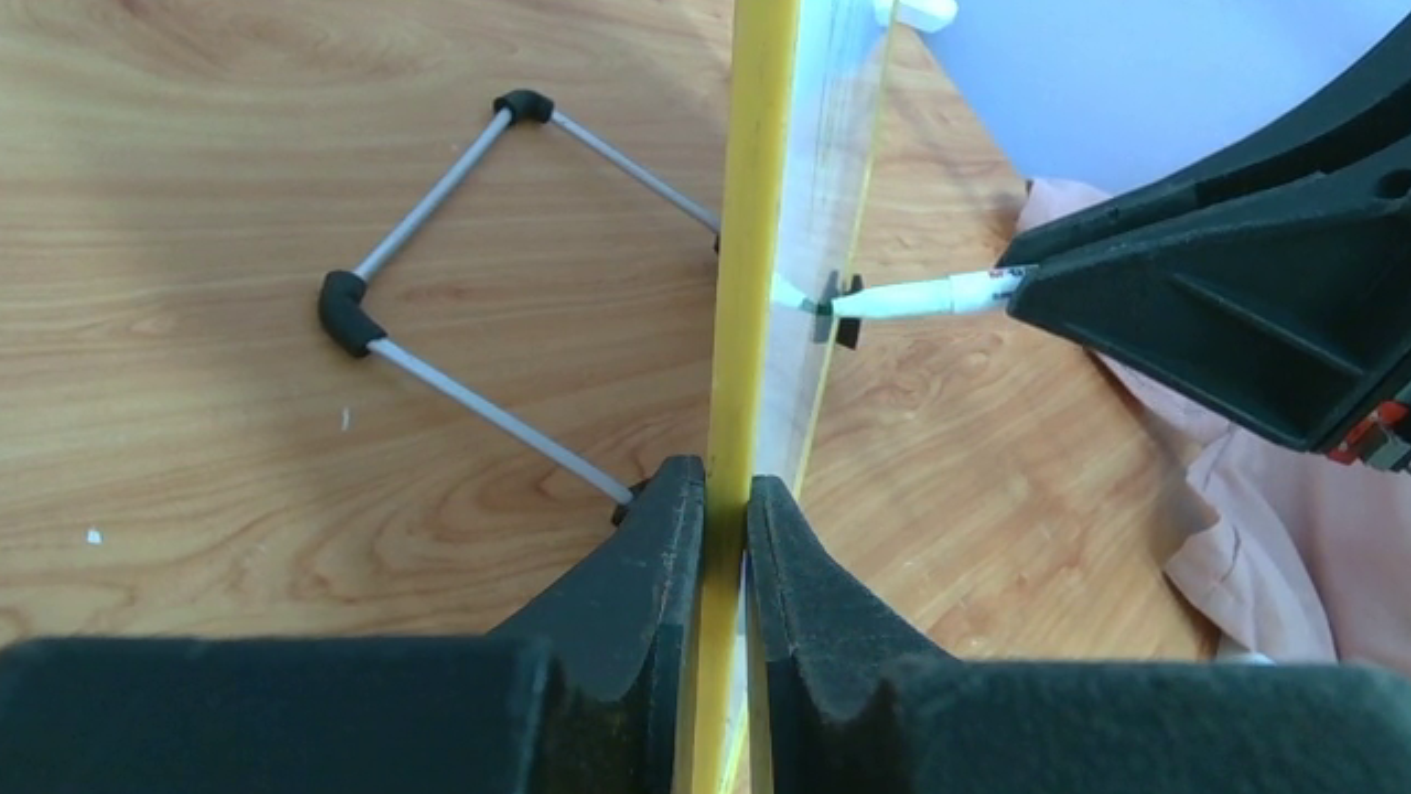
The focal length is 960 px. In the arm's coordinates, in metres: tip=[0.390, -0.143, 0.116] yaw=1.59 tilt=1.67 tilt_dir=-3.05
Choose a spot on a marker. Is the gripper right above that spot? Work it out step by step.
Marker: pixel (975, 292)
Where the gripper would land: (426, 734)
Offset right in the image ≈ 0.063 m
Offset up in the image ≈ 0.084 m
Image right, in the arm's axes = (cos(yaw), sin(yaw)) = (cos(1.59), sin(1.59)) = (-0.019, 1.000)
Image up, in the arm's axes = (-sin(yaw), cos(yaw)) = (-1.000, -0.019)
Move = offset right * image right + offset up * image up = 0.063 * (-0.019, 1.000) + 0.084 * (-1.000, -0.019) = (-0.085, 0.061) m
New position = tip + move = (0.390, -0.143) + (-0.085, 0.061) = (0.305, -0.082) m
Length of the move = sqrt((-0.085)^2 + 0.061^2) = 0.105 m
Lined up (within 0.02 m)? 0.105 >= 0.02, so no
